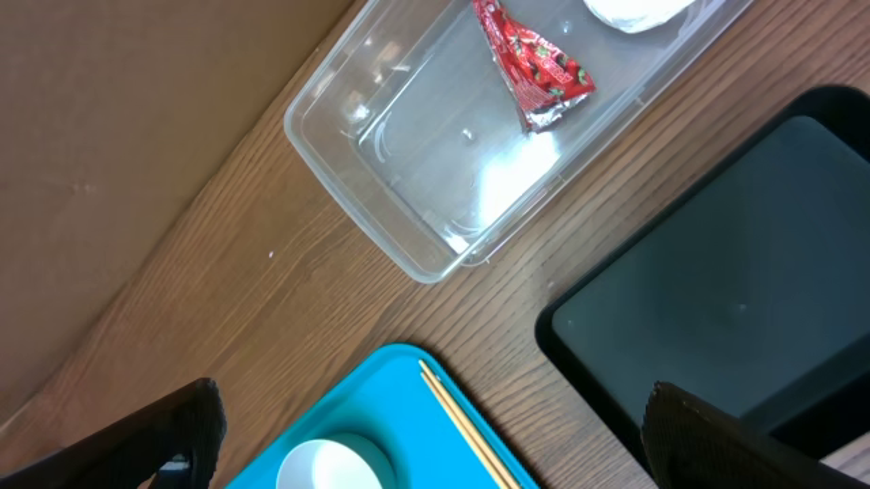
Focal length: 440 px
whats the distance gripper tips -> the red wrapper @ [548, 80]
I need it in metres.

0.329

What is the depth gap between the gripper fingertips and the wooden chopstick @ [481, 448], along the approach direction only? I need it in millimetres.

215

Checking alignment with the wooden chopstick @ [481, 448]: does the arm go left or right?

right

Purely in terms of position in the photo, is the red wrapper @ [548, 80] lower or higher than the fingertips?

higher

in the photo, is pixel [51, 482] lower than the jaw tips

yes

